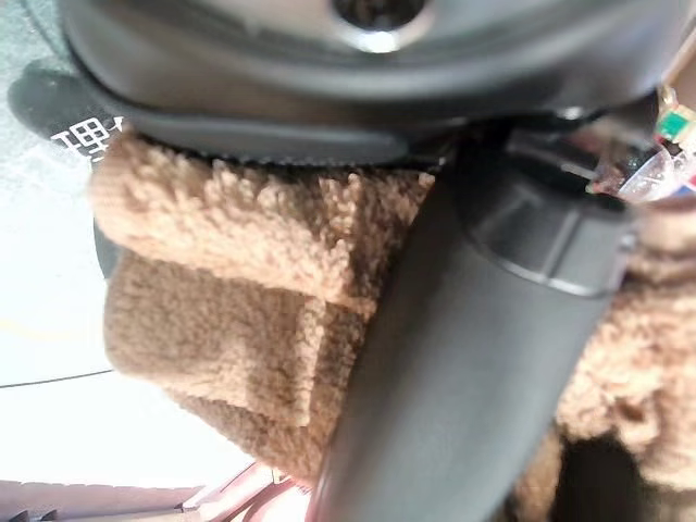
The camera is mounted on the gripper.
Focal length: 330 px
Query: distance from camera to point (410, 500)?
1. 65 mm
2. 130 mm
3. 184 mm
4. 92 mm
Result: 1
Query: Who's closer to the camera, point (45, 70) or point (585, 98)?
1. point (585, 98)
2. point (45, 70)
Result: 1
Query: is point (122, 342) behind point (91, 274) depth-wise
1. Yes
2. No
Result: 2
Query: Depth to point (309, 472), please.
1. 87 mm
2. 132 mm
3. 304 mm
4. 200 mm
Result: 1
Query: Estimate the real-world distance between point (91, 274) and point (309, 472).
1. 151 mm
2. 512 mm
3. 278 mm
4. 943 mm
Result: 3
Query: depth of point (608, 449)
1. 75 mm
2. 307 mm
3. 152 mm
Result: 1
